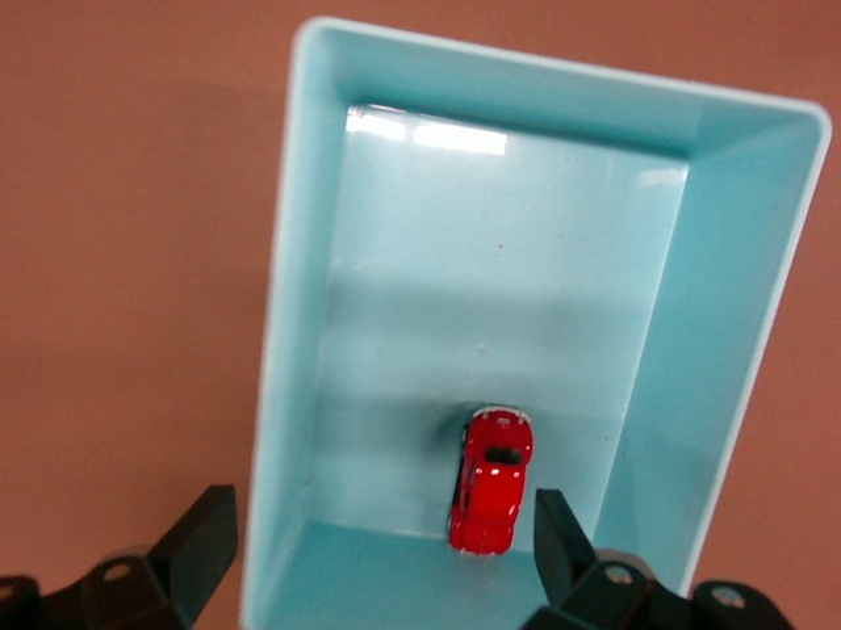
> need width of the red beetle toy
(1) 4 centimeters
(2) 3 centimeters
1
> Using depth, how far is the blue box at (553, 239) from the red beetle toy at (497, 433)?
(1) 13 centimeters
(2) 8 centimeters
1
> Need the red beetle toy's length.
(1) 10 centimeters
(2) 19 centimeters
1
> What's the range from the camera to the blue box?
(1) 33 centimeters
(2) 57 centimeters
1
